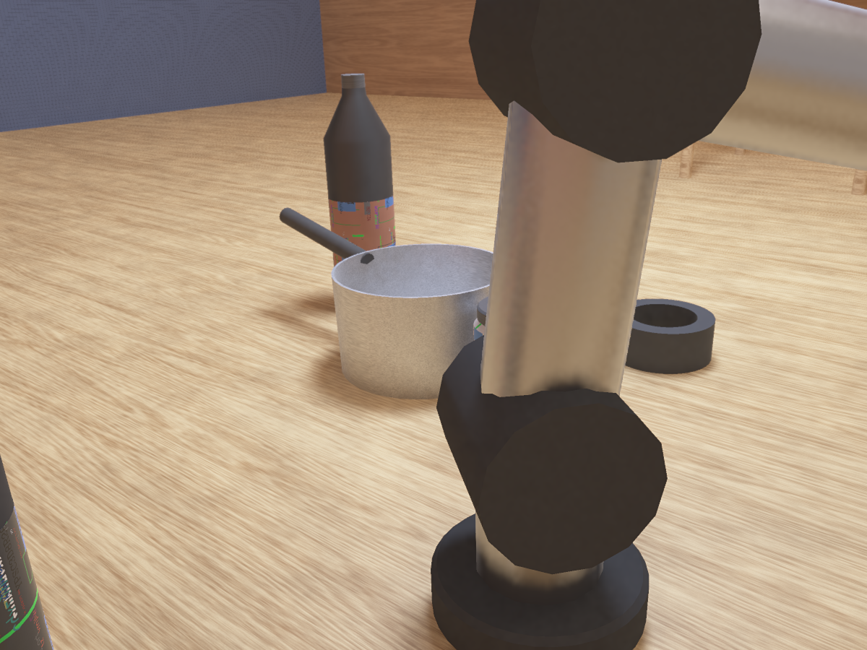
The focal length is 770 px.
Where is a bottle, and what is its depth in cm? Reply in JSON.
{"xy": [359, 170], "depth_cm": 98.7}
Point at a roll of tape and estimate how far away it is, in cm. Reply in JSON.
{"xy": [670, 341], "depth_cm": 83.9}
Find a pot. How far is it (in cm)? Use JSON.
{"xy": [401, 328], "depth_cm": 78.5}
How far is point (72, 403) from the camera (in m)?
0.832
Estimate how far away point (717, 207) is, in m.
1.567
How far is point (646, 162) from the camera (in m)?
0.389
